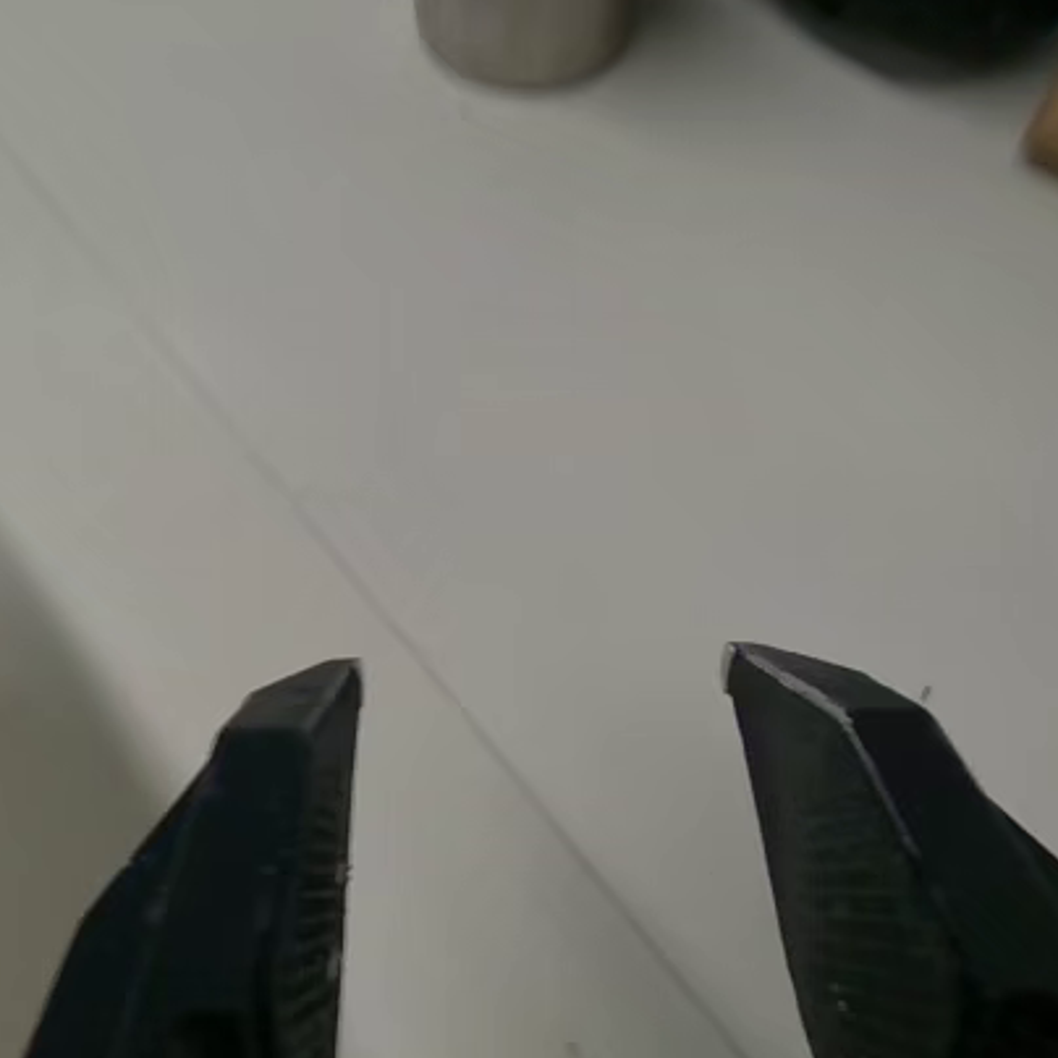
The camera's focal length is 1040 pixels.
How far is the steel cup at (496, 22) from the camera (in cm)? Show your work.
Actual size ≈ 6.8 cm
Opposite edges: (417, 22), (635, 22)
Size in pixels = 635 − 417 = 218 px
Distance from the camera = focal length × actual size ÷ size in pixels = 1040 × 6.8 ÷ 218 = 32.4 cm
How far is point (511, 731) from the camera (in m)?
0.22
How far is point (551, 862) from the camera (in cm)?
20.4
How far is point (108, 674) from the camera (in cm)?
22.6
